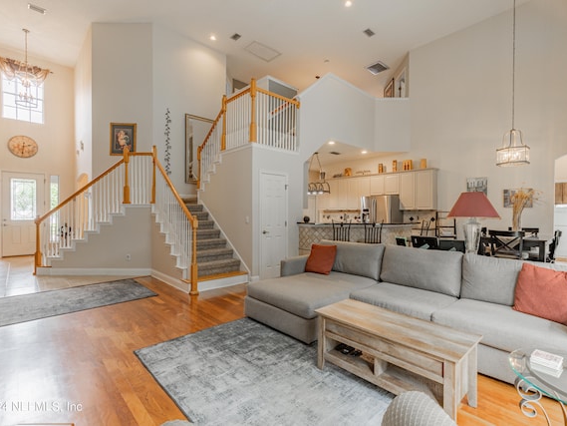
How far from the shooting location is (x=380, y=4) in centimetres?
615

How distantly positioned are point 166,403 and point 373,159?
27.0ft

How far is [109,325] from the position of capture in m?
3.47

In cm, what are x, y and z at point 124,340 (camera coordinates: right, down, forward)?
(-167, 134, 308)

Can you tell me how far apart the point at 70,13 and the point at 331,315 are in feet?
28.4

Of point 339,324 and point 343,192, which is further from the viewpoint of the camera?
point 343,192

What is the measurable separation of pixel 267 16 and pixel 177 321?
6738 millimetres

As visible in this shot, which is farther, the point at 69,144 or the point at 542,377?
the point at 69,144

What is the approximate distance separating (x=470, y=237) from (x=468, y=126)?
4875 mm

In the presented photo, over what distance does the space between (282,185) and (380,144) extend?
12.1 feet

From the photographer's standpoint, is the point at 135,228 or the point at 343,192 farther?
the point at 343,192

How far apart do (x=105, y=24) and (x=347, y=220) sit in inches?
323

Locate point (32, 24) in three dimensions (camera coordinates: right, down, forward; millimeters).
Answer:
(-5954, -4474, 7004)

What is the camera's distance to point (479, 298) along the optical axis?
9.12ft

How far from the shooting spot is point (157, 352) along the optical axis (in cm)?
280

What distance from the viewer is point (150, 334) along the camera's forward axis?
3225mm

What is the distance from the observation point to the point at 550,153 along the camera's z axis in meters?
5.75

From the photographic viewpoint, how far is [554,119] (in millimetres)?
5692

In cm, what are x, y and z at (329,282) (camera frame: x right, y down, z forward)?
(57, 85, 352)

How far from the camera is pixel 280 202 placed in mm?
5965

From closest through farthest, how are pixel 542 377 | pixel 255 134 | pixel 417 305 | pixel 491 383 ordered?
pixel 542 377 < pixel 491 383 < pixel 417 305 < pixel 255 134

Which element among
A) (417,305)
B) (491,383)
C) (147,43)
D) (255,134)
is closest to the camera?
(491,383)

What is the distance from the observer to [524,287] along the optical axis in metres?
2.45
